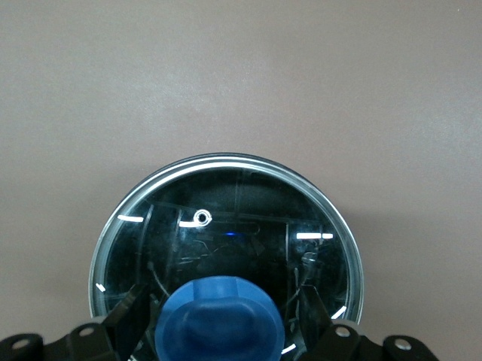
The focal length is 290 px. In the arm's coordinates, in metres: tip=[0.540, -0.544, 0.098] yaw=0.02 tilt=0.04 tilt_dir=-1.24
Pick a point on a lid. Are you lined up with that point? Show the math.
Lid: at (227, 213)
Where the gripper would land: (225, 293)
Gap right in the picture ≈ 0.001 m
Gap up in the picture ≈ 0.043 m
Picture right, in the arm's axes = (cos(yaw), sin(yaw)) = (cos(0.02), sin(0.02)) = (1.000, 0.020)
Picture up, in the arm's axes = (-sin(yaw), cos(yaw)) = (-0.020, 1.000)
Move = gap right × picture right + gap up × picture up = 0.001 × (1.000, 0.020) + 0.043 × (-0.020, 1.000) = (0.000, 0.043) m
Goal = tip + move = (0.540, -0.544) + (0.000, 0.043) = (0.540, -0.501) m
Distance to move = √(0.000² + 0.043²) = 0.043 m
Lined up (within 0.02 m)? 0.043 ≥ 0.02, so no
